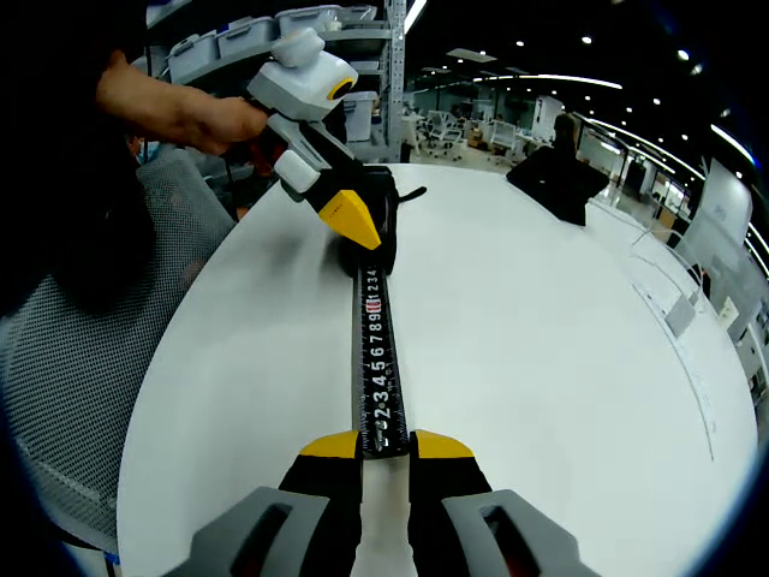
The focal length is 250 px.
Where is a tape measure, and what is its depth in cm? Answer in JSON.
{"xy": [380, 423], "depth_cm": 11.5}
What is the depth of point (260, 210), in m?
0.345
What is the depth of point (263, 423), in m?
0.129
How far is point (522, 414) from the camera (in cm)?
13.8
